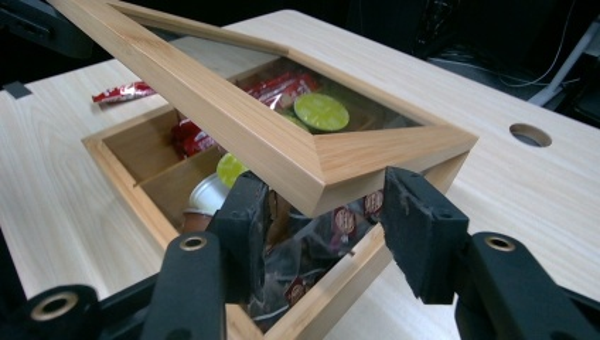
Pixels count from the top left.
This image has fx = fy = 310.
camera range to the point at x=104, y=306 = 2 inches
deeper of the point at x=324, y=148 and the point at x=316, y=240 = The point at x=316, y=240
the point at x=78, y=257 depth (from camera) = 10 inches
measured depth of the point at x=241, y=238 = 3 inches
